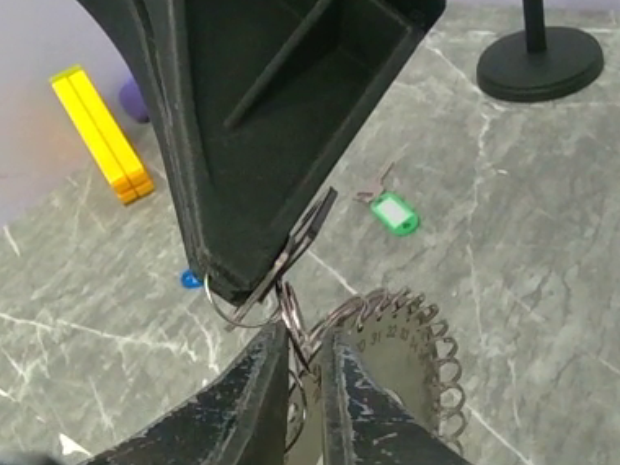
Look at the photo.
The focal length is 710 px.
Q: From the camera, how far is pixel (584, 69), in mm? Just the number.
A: 594
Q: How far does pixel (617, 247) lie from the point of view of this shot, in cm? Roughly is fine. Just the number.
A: 45
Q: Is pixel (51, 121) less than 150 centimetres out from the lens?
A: yep
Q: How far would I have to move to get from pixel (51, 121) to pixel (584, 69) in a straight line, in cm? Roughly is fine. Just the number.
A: 51
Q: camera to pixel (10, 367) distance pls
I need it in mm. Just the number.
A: 535
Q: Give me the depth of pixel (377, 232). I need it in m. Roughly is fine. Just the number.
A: 0.53
